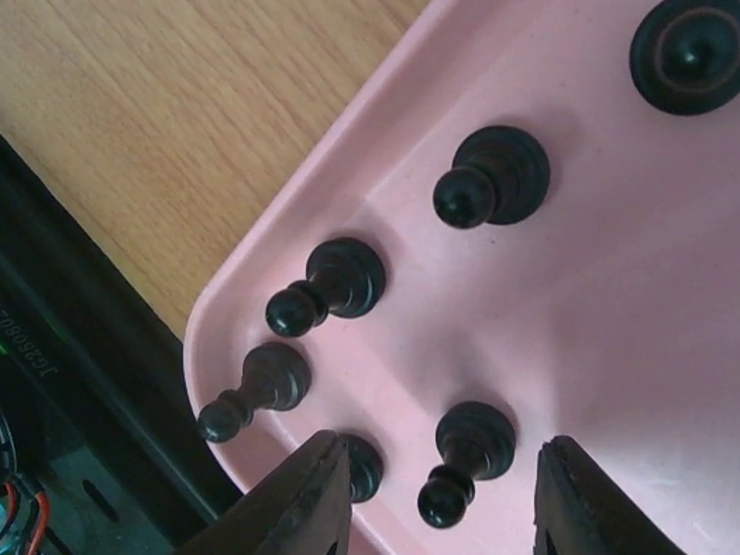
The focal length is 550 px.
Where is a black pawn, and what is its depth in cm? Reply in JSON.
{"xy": [474, 437], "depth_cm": 10.2}
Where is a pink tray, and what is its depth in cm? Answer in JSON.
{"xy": [687, 314], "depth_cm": 8.7}
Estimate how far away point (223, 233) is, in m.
0.120
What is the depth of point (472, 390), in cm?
10.6
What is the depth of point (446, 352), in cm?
10.6
